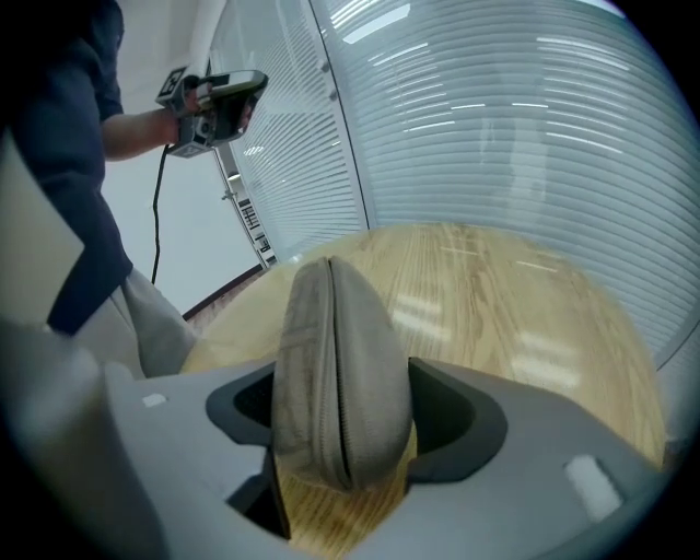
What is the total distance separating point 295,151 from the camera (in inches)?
22.33

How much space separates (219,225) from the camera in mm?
1791

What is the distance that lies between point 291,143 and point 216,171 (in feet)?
6.234

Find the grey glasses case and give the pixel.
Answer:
[339, 360]

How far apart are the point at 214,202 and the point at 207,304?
1.408 meters

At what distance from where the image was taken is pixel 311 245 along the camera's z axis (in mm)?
886

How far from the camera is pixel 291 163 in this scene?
628mm

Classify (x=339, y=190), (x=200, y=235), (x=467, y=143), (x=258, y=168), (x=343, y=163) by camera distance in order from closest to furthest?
(x=467, y=143) < (x=343, y=163) < (x=339, y=190) < (x=258, y=168) < (x=200, y=235)

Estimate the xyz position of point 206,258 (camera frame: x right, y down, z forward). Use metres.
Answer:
(-1.967, -0.273, 1.806)

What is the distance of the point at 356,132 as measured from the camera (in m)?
0.378

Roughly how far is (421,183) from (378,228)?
6.98 inches

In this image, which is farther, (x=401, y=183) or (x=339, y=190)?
(x=339, y=190)

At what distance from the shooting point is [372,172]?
42.4 centimetres

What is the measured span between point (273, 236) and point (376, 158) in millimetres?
1061

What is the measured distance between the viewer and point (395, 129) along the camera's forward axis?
12.30 inches

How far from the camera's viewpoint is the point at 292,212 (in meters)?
0.841

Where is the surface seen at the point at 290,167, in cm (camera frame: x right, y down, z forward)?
(-28.0, -50.9, 65.0)

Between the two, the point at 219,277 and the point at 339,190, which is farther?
the point at 219,277
